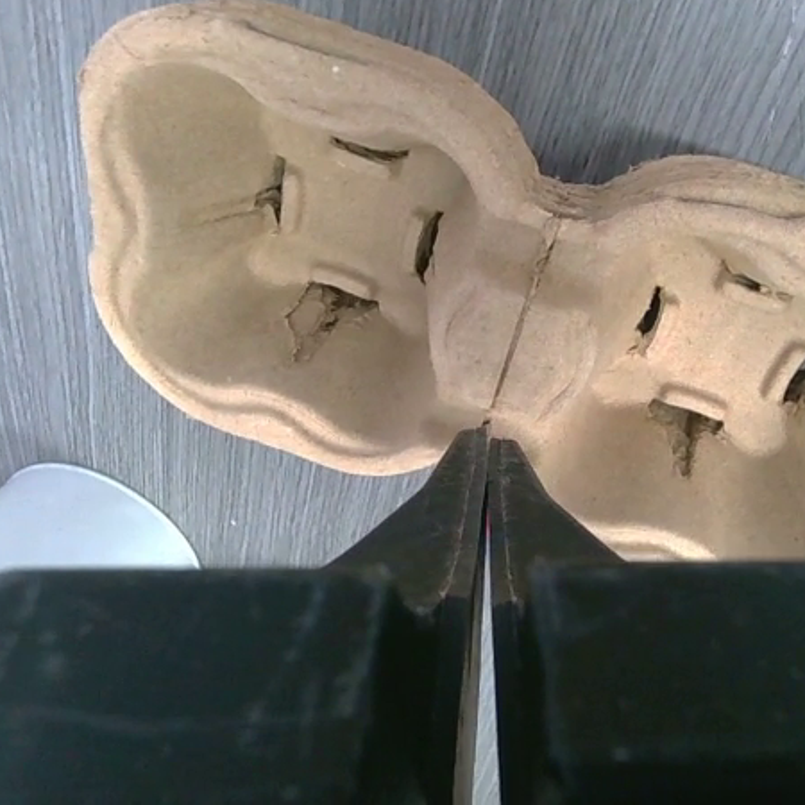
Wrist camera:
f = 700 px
Ignoring sideways offset, the pale bowl at pixel (50, 519) is ahead of the fingertips along the gripper's axis by 0.053 metres.
The forward offset of the tan pulp cup carrier at pixel (550, 340) from the gripper's fingertips along the approach axis is 0.020 metres.
The lateral offset of the tan pulp cup carrier at pixel (550, 340) from the gripper fingertips is 0.014 metres right.
